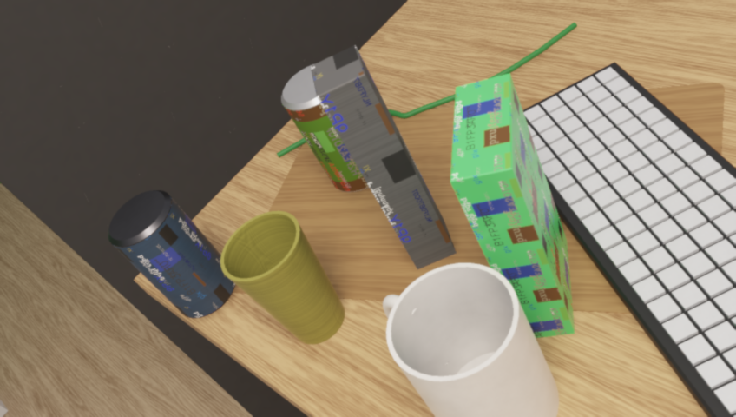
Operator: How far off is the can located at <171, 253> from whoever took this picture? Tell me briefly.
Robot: The camera is separated from the can located at <171, 253> by 64.1 cm.
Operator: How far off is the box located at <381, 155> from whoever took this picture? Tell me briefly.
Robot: The camera is separated from the box located at <381, 155> by 54.2 cm.
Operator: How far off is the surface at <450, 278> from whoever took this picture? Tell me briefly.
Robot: The camera is separated from the surface at <450, 278> by 48.1 cm.
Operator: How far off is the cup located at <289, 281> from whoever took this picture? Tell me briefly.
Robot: The camera is separated from the cup located at <289, 281> by 55.7 cm.
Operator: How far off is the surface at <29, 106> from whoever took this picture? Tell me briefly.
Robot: The camera is separated from the surface at <29, 106> by 91.4 cm.
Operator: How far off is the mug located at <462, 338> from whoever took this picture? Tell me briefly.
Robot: The camera is separated from the mug located at <462, 338> by 52.6 cm.
